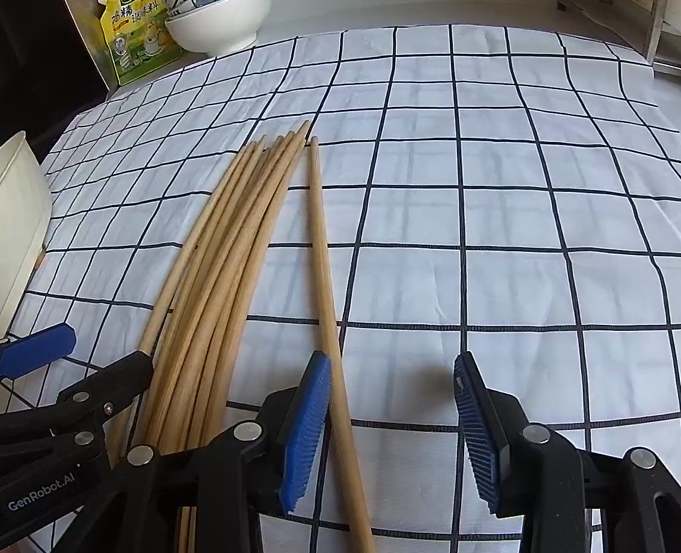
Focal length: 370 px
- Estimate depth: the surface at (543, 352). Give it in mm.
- Along the camera's viewing axis, the surface at (543, 352) is 117 millimeters out.
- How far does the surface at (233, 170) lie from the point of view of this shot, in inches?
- In this image, the depth of the surface at (233, 170) is roughly 8.5 inches.
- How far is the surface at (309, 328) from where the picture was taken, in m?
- From the lens, the surface at (309, 328) is about 0.146 meters away.
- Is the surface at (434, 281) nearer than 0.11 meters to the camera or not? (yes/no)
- no
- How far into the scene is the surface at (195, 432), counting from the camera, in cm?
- In this image, the depth of the surface at (195, 432) is roughly 12.5 centimeters.
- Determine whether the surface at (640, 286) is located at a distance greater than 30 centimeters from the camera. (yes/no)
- no
